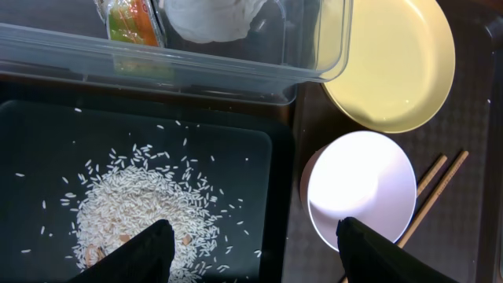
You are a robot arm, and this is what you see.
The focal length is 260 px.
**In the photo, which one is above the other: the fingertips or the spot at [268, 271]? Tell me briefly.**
The fingertips appear above the spot at [268, 271] in the photo.

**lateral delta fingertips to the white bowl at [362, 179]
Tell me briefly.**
124 mm to the right.

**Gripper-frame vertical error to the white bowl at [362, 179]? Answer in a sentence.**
Shift 93 mm down.

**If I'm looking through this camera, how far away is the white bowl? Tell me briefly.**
About 288 mm.

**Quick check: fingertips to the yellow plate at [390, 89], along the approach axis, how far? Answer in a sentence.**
It's 232 mm.

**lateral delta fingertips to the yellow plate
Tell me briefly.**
Best guess: 164 mm to the right.

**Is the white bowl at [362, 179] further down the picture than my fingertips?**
No.

